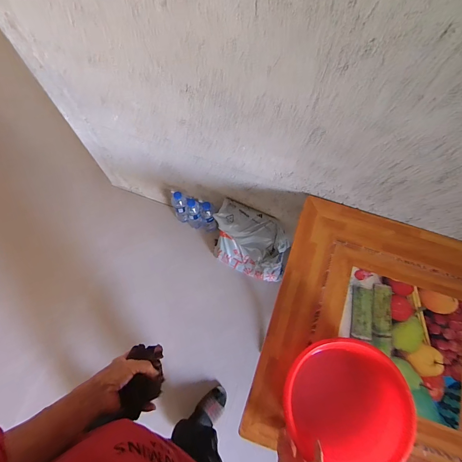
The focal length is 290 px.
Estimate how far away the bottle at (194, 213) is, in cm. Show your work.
Opposite edges: (193, 198), (195, 228)
True size: about 13.5 cm
Apparent size = sqrt((195 - 193)^2 + (228 - 198)^2) = 30 px
Distance from the camera = focal length * true size / apparent size = 290 * 13.5 / 30 = 130.5 cm
